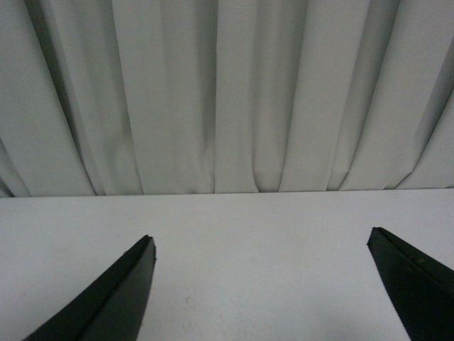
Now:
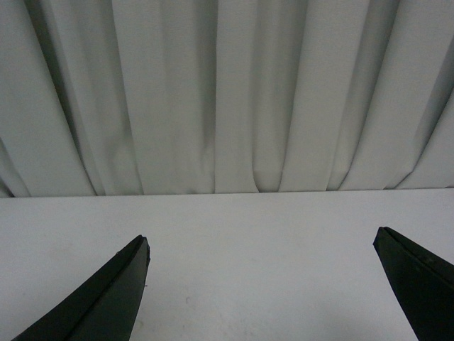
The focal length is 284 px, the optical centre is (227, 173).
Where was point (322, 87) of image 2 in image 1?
[322, 88]
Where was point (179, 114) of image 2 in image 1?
[179, 114]
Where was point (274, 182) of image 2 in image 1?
[274, 182]
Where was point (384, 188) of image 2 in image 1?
[384, 188]
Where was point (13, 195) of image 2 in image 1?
[13, 195]
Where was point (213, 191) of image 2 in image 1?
[214, 191]
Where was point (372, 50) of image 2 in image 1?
[372, 51]
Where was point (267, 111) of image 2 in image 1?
[267, 111]
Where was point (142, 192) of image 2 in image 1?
[143, 192]
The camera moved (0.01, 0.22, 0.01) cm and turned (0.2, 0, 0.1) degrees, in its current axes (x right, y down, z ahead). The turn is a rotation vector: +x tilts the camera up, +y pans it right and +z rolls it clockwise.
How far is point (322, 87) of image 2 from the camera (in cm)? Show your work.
Match in image 1: (322, 88)
Lens distortion: small
Corrected for the turn = (322, 88) rotated by (-0.2, 0, -0.1) degrees = (322, 89)
Disparity in y = 89 - 87 = 2 px, too small to triangulate
Depth ≈ 41.7 cm
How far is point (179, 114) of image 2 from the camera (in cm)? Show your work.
Match in image 1: (179, 114)
Lens distortion: small
Corrected for the turn = (179, 114) rotated by (-0.2, 0, -0.1) degrees = (179, 115)
Disparity in y = 115 - 114 = 1 px, too small to triangulate
Depth ≈ 44.3 cm
